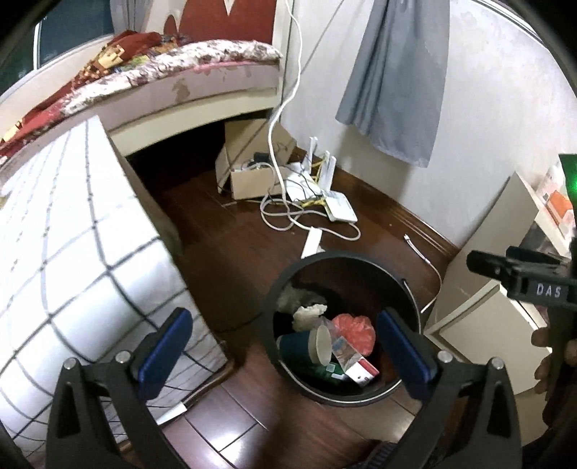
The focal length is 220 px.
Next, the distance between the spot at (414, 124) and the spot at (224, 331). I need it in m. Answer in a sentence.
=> As the crow flies, the spot at (414, 124) to the spot at (224, 331) is 0.677 m.
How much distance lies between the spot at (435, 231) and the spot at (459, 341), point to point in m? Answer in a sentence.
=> The direct distance between the spot at (435, 231) and the spot at (459, 341) works out to 0.429 m.
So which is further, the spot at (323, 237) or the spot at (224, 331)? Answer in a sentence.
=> Given the spot at (323, 237) and the spot at (224, 331), the farther one from the lens is the spot at (323, 237).
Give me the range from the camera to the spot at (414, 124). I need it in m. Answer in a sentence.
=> The range from the camera to the spot at (414, 124) is 0.404 m.
